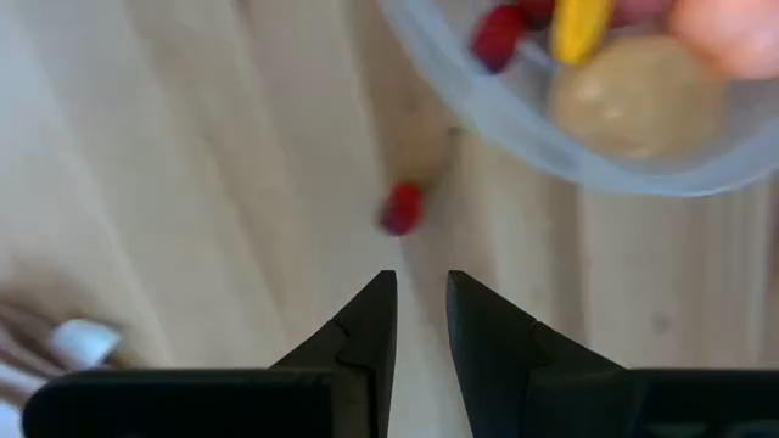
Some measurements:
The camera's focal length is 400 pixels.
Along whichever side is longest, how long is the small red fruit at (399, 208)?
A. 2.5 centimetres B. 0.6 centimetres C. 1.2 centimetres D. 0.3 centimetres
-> A.
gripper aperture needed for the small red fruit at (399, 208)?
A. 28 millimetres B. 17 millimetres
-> B.
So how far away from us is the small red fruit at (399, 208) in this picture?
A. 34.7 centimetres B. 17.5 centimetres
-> B.
